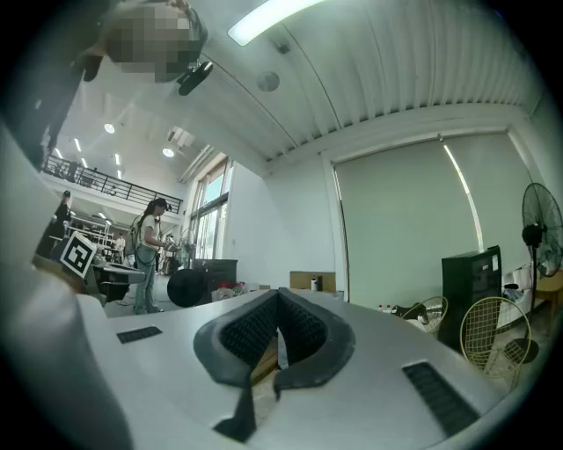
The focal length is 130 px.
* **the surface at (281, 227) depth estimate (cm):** 201
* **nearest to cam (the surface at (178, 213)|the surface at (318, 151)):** surface at (318, 151)
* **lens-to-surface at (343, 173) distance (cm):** 177
